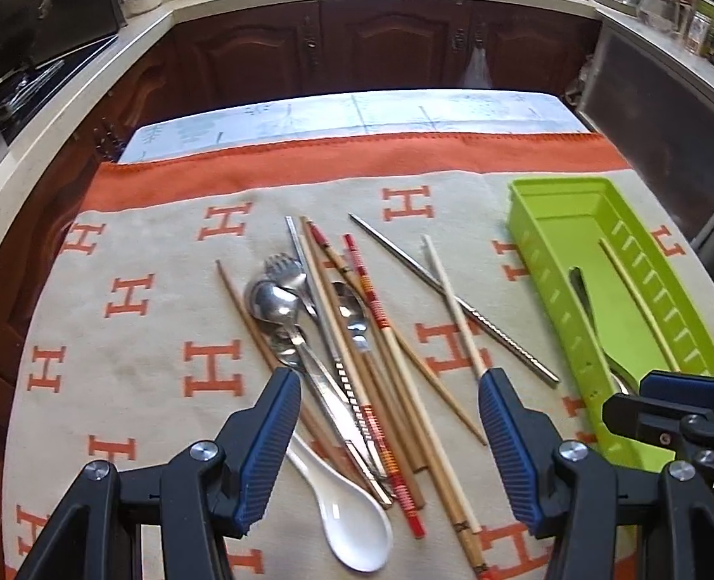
Farther one, the metal chopstick near (468, 308) or the white ceramic spoon near (357, 530)?
The metal chopstick.

Farther one, point (111, 436) or the H-patterned cloth near (161, 353)?
The H-patterned cloth near (161, 353).

Farther one, point (595, 221) or point (219, 176)?
Point (219, 176).

Farther one, point (594, 0) or point (536, 290)?
Point (594, 0).

